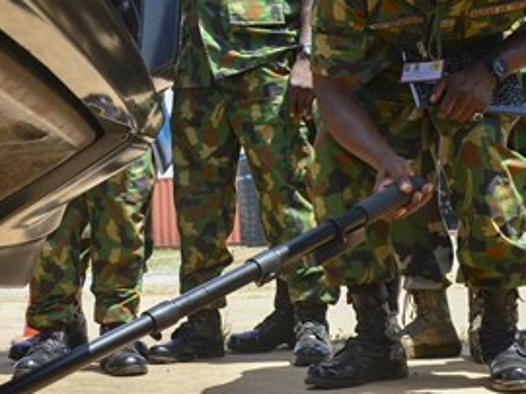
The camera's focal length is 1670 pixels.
> what length is the black combat boot seen at 365,348
(Unit: m) Leave out the unit.
0.29
> Which one's nearer, the black combat boot seen at 365,348 or the telescoping pole handle seen at 131,330?
telescoping pole handle
> What distance separates the black combat boot seen at 365,348 from the telescoping pole handle seen at 131,330? (Unit: m) Leave out the unit.
1.25
